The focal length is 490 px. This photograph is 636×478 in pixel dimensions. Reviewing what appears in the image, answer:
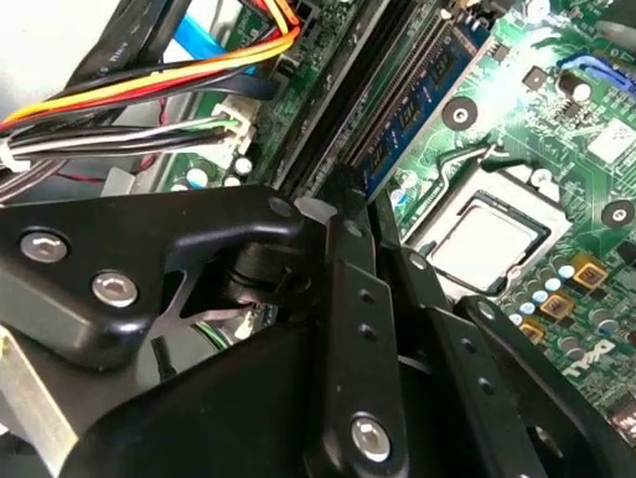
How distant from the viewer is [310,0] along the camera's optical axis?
0.151 m

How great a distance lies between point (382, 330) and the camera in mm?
90

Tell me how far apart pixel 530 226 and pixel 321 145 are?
0.278 ft

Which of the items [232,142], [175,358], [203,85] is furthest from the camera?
[175,358]

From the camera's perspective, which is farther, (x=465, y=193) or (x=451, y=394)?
(x=465, y=193)

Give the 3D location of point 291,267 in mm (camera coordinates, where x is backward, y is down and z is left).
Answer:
(-118, 7, 6)

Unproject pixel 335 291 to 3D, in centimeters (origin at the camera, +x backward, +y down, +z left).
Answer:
(-9.6, 1.0, -0.3)

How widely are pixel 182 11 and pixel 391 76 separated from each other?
0.234 ft

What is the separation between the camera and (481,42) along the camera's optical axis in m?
0.134

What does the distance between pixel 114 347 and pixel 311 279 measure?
0.054m

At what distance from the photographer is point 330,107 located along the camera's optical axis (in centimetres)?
16.1

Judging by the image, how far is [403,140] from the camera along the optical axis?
15.3 cm

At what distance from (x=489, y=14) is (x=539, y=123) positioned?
48 millimetres

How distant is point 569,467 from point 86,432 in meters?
0.085

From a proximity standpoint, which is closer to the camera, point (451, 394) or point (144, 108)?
point (451, 394)

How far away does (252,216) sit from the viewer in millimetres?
110

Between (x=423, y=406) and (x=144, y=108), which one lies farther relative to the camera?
(x=144, y=108)

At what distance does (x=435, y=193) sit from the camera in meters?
0.184

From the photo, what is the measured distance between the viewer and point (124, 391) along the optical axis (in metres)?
0.072

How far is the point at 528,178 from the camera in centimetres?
17.7

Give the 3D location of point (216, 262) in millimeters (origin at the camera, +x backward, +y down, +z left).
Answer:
(-114, 5, 24)

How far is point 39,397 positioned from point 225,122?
0.323 feet

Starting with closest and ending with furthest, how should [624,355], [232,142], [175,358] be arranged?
[232,142]
[624,355]
[175,358]
